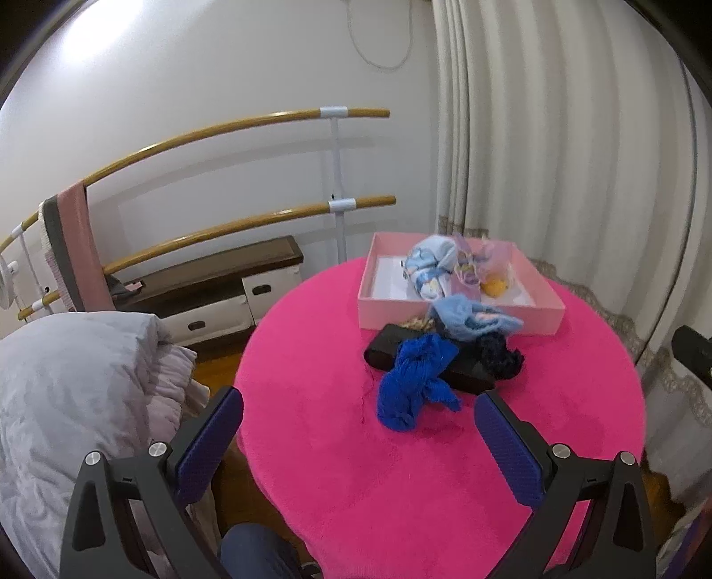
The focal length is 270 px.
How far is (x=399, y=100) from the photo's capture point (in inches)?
48.75

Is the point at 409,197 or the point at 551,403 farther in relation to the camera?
the point at 409,197

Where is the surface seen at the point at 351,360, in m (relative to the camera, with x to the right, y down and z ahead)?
(-0.001, 0.070, 0.351)

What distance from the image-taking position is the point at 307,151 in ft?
4.285

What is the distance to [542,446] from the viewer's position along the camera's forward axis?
6.6 centimetres

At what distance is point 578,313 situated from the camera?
383 millimetres

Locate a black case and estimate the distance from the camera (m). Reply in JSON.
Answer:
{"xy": [467, 376], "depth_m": 0.276}

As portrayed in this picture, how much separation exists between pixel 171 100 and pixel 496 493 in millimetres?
1759

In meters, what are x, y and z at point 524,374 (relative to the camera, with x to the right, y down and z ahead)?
(0.210, 0.085, 0.290)

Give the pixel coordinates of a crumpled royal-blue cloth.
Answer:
(414, 383)

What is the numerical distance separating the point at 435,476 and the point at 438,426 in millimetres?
56

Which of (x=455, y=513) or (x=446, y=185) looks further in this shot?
(x=446, y=185)

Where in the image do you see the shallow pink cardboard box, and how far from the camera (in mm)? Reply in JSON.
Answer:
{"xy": [400, 314], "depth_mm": 377}

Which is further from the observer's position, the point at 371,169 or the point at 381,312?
the point at 371,169

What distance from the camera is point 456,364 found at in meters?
0.290

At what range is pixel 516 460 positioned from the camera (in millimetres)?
71

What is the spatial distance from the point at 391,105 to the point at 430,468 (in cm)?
161.4

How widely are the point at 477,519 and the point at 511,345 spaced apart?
242mm

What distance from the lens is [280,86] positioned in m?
1.073

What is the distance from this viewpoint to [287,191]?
1400mm
